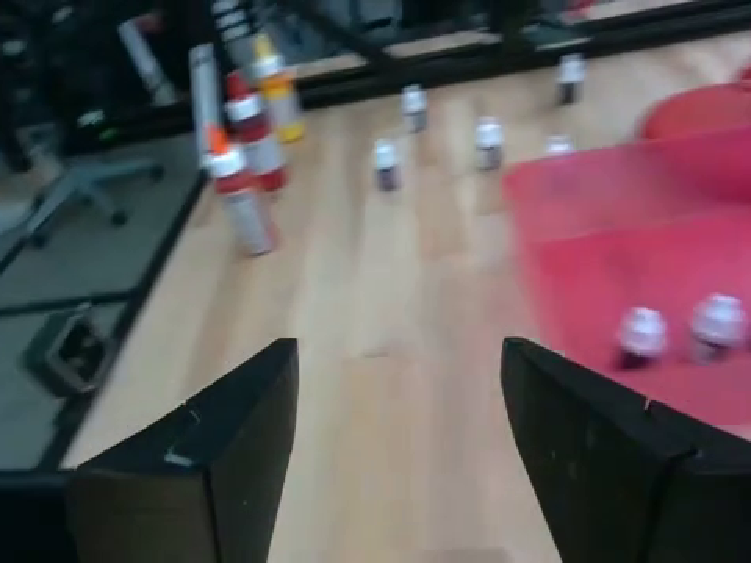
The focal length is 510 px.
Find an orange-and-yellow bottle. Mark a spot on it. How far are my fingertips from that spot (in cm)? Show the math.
Where the fingertips would meet: pixel (411, 369), depth ≈ 10.9 cm
Orange-and-yellow bottle: pixel (276, 78), depth ≈ 56.3 cm
Ahead = object depth - fingertip depth = 56.3 - 10.9 = 45.4 cm
Right of the fingertips ≈ -10.6 cm
Down from the fingertips ≈ -24.4 cm
Straight-line distance = sqrt(ahead^2 + right^2 + down^2) = sqrt(45.4^2 + (-10.6)^2 + (-24.4)^2) = 52.6 cm
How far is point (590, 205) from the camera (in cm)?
37.3
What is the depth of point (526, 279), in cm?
36.1
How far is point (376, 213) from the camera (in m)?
0.46
